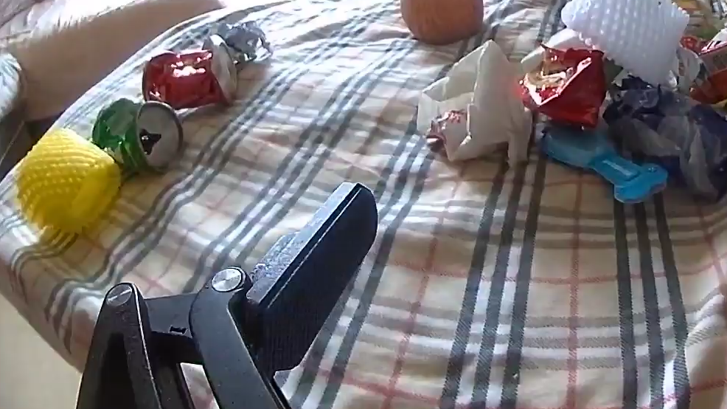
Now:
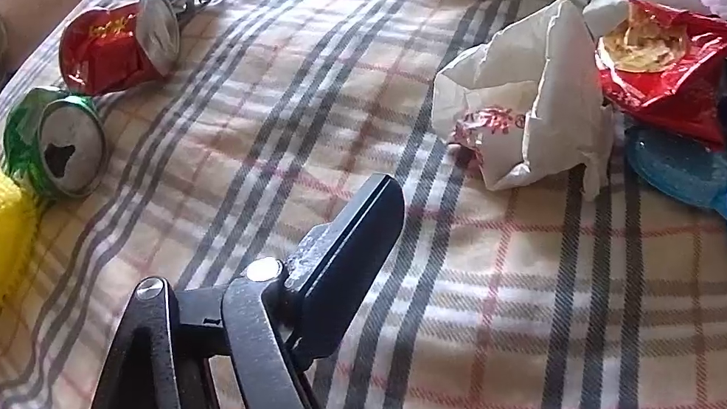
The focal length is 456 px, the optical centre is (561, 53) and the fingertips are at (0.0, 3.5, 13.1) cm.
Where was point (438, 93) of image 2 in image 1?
[421, 108]
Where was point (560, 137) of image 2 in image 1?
[490, 121]
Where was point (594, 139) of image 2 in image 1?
[514, 126]
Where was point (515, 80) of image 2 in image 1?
[465, 92]
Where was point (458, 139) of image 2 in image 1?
[433, 131]
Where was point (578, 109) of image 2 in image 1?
[501, 106]
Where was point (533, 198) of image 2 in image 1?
[477, 165]
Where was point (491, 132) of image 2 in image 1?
[450, 122]
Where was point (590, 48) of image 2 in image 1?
[513, 74]
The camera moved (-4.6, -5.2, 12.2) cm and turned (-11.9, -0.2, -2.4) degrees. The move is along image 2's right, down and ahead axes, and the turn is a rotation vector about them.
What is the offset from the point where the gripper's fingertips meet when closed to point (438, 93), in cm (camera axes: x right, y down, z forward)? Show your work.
In image 1: (421, 108)
Lens distortion: small
With the camera's turn undone = (421, 108) rotated by (11.9, 0.2, 2.4) degrees = (423, 7)
Disparity in y = 7 - 93 = -86 px
Pixels from centre = 7 - 53 = -46 px
Depth = (focal length * move down - pixels from centre * move ahead) / disparity = (456 * (-5.2) - (-46) * 12.2) / (-86) = (-2371.2 - (-561.2)) / (-86) = -1810 / (-86) = 21.0 cm
Right of the camera = (x - centre x) * depth / focal length = (438 - 561) * 21.0 / 456 = -5.7 cm
Down from the camera = (y - centre y) * depth / focal length = (93 - 53) * 21.0 / 456 = 1.8 cm
From the fingertips = (right, down, depth) - fingertips = (-5.7, 1.8, 21.0) - (0.0, 3.5, 13.1) = (-5.7, -1.7, 7.9) cm
Would the fingertips close on that exact spot? no
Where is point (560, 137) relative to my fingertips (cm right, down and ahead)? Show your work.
In image 1: (490, 121)
Lens distortion: small
With the camera's turn undone = (490, 121) rotated by (11.9, 0.2, 2.4) degrees = (491, 23)
Disparity in y = 23 - 137 = -114 px
Pixels from centre = 23 - 53 = -30 px
Depth = (focal length * move down - pixels from centre * move ahead) / disparity = (456 * (-5.2) - (-30) * 12.2) / (-114) = (-2371.2 - (-366)) / (-114) = -2005.2 / (-114) = 17.6 cm
Right of the camera = (x - centre x) * depth / focal length = (560 - 561) * 17.6 / 456 = 0.0 cm
Down from the camera = (y - centre y) * depth / focal length = (137 - 53) * 17.6 / 456 = 3.2 cm
From the fingertips = (right, down, depth) - fingertips = (0.0, 3.2, 17.6) - (0.0, 3.5, 13.1) = (0.0, -0.3, 4.5) cm
Would the fingertips close on that exact spot? no
